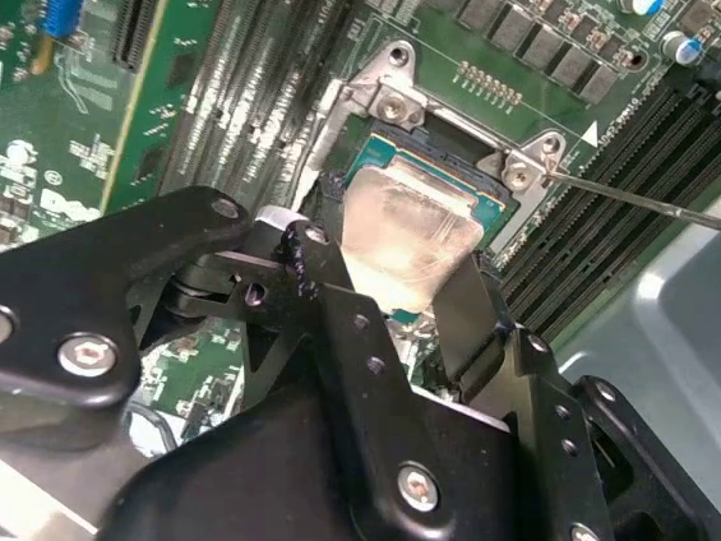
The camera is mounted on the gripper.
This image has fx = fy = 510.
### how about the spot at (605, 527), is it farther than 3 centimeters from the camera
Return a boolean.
true

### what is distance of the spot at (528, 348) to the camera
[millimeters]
117 millimeters from the camera.

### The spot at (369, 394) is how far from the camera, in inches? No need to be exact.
Maybe 3 inches.

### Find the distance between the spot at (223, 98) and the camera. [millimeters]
Close to 151 millimeters.

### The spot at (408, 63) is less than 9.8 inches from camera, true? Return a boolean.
true

